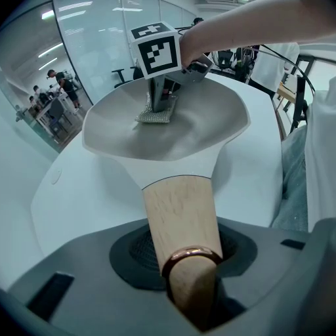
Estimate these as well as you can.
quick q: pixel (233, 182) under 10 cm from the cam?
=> no
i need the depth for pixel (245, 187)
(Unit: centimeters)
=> It's roughly 15.5 cm from the lens.
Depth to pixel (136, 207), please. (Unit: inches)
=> Maybe 6.4 in.
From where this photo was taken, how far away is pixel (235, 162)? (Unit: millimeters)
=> Looks like 181 mm.
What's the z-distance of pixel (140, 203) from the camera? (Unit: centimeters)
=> It's roughly 16.4 cm from the lens.
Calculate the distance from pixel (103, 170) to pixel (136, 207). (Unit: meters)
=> Approximately 0.118 m.
